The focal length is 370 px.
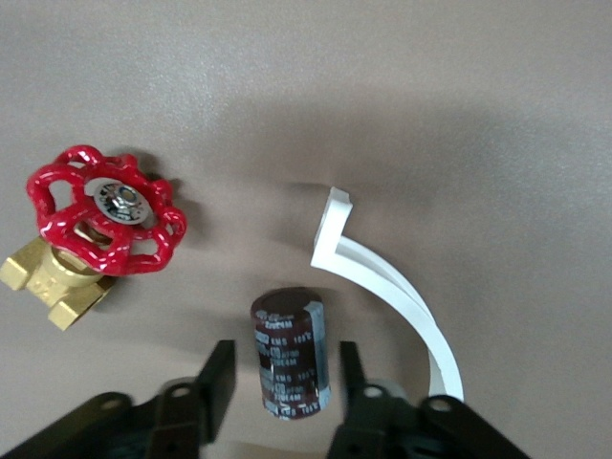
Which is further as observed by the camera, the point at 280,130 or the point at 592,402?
the point at 592,402

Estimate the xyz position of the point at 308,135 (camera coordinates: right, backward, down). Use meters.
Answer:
(0.000, -0.145, -0.039)

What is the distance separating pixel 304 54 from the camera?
0.137 m

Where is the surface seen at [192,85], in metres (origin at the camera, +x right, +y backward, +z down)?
(-0.045, -0.142, -0.057)

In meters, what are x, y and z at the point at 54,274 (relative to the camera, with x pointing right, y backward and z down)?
(-0.096, -0.138, 0.016)

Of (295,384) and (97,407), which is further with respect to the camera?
(295,384)

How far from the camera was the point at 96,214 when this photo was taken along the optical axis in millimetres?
114

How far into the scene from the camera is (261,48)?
0.137 metres

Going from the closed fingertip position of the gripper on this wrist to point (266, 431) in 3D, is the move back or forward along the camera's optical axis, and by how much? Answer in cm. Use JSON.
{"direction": "forward", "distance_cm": 2.3}

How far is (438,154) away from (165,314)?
5.41 inches

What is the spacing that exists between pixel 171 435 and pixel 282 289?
0.081 metres

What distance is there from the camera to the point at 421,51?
0.446 ft

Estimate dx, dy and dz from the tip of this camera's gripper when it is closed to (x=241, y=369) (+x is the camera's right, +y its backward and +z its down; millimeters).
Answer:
(-22, -13, 3)

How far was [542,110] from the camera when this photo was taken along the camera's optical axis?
0.140 m

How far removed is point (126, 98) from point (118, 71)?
1.0 cm

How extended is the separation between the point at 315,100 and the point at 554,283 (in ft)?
0.420

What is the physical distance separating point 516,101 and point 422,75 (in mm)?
38

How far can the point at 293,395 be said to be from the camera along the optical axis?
0.482 ft

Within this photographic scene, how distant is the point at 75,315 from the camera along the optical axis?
0.475 ft

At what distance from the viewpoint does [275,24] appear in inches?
5.31

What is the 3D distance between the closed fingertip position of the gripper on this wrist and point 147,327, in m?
0.068

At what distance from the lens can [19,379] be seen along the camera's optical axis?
182mm

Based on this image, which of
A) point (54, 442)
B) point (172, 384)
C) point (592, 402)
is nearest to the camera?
point (54, 442)

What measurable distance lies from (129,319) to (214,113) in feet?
0.336

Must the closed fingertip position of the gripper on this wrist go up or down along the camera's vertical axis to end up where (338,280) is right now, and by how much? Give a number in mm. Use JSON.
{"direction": "up", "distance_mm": 42}

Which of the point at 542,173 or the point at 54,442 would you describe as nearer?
the point at 54,442

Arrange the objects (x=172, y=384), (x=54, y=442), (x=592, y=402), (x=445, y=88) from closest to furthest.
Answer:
(x=54, y=442), (x=172, y=384), (x=445, y=88), (x=592, y=402)
